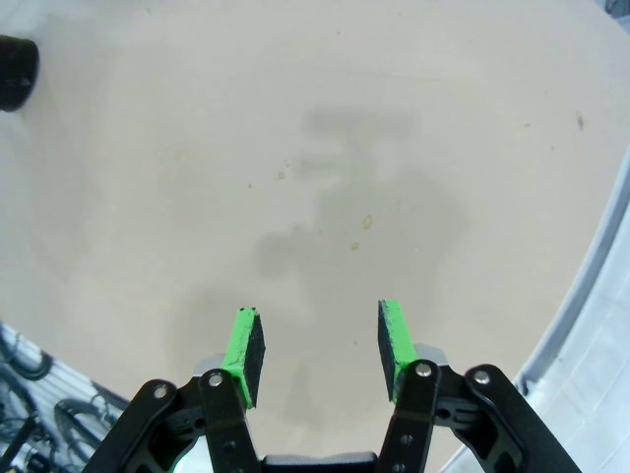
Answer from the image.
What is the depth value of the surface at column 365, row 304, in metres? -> 0.307 m.
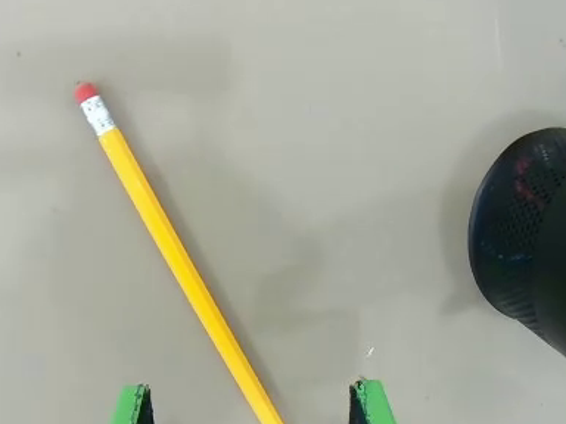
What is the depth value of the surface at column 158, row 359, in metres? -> 0.187 m.
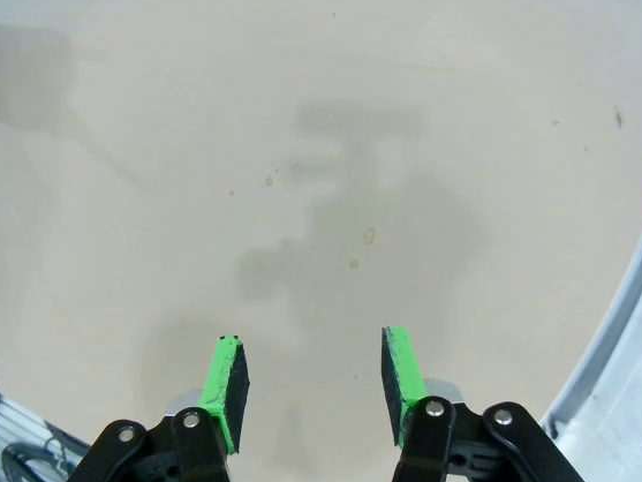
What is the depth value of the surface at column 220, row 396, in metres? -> 0.118 m.
